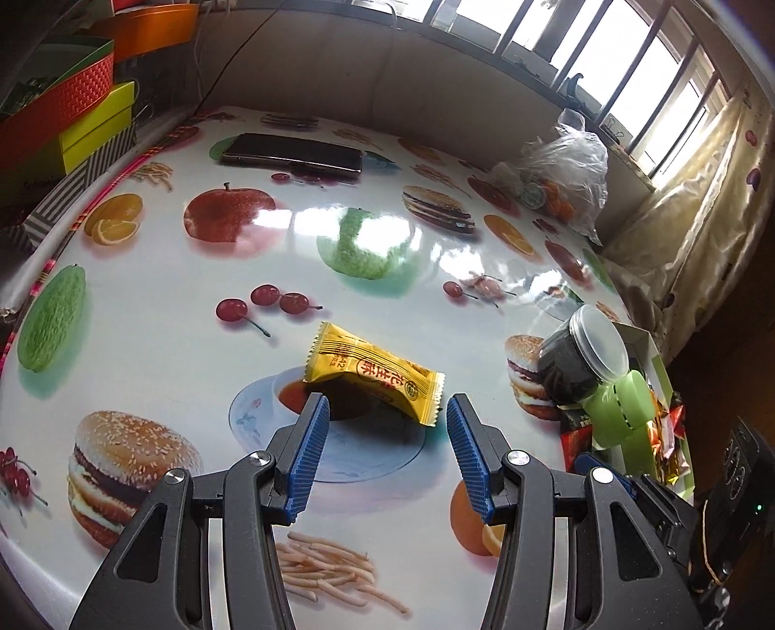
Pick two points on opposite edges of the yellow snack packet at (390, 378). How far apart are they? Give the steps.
Real size ≈ 8.2 cm
Opposite edges: (309, 350), (441, 396)
Size in the image = √((441 − 309)² + (396 − 350)²) = 140 px
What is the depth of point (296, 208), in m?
0.244
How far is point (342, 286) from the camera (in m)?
0.212
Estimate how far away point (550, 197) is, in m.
0.436
